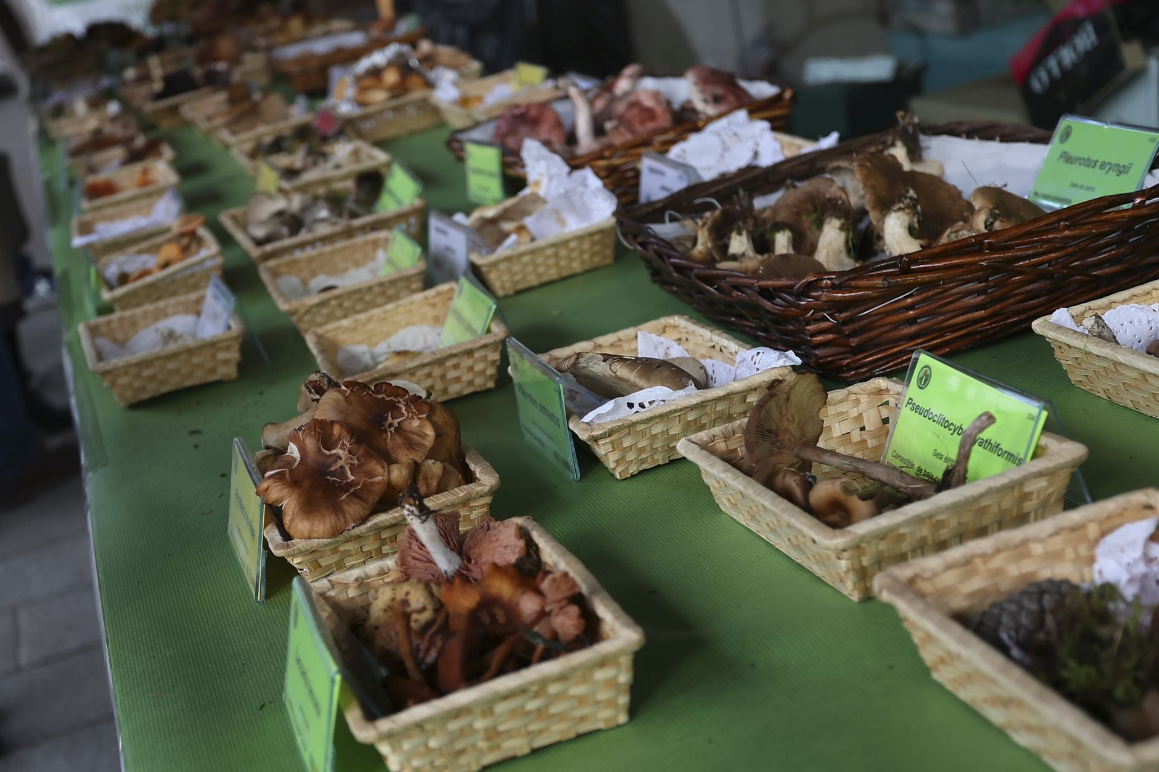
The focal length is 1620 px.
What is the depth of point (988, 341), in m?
1.294
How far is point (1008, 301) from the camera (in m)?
1.258
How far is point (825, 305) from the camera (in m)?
1.214
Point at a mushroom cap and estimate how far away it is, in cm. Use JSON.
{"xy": [323, 480], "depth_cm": 110.6}
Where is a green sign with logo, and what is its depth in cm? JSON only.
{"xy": [951, 418], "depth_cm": 107.0}
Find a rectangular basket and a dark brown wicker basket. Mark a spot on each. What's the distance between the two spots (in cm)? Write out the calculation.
Rectangular basket: at (888, 528), depth ≈ 97.8 cm
Dark brown wicker basket: at (631, 151), depth ≈ 176.5 cm
Offset in the image plane ≈ 36.5 cm
Depth offset = 176.5 - 97.8 = 78.7 cm
Straight-line distance = sqrt(offset in the image plane^2 + depth offset^2) = sqrt(36.5^2 + 78.7^2) = 86.8 cm
